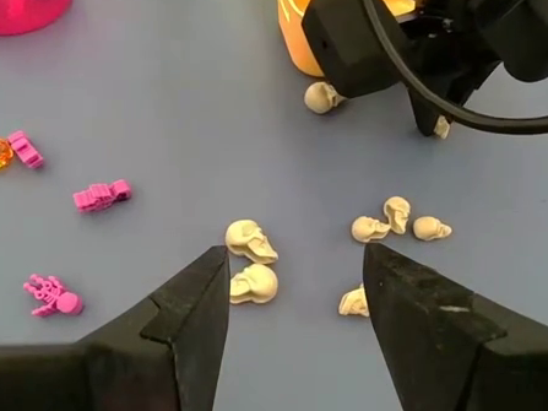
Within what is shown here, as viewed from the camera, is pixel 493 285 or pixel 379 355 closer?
pixel 379 355

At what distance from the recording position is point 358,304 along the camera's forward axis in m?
0.23

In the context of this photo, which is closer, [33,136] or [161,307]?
[161,307]

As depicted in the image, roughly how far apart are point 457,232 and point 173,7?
304 millimetres

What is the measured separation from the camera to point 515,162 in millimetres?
301

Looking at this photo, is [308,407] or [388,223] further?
[388,223]

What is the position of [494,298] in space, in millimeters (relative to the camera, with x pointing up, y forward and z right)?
(-57, 249, 135)

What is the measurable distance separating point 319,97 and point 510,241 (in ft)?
0.54

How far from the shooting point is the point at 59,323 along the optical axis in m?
0.22

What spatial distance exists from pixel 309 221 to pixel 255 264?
0.157 ft

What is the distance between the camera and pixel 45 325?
0.22 m

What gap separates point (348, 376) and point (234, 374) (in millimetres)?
62

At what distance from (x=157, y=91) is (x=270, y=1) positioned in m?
0.15

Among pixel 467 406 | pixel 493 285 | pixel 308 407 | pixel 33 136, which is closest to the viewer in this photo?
pixel 467 406

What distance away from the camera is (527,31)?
0.19 metres

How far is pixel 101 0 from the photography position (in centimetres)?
35.3

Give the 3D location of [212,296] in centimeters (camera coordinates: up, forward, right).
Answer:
(-1.8, 7.9, -1.2)

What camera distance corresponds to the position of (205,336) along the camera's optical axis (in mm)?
74

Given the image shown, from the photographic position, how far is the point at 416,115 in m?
0.30

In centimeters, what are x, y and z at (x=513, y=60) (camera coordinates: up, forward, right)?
(7.1, 19.8, 11.7)

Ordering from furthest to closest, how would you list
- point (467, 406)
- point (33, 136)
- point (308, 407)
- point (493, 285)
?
point (33, 136)
point (493, 285)
point (308, 407)
point (467, 406)

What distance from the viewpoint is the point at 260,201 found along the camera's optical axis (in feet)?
0.88

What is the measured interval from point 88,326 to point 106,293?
20mm
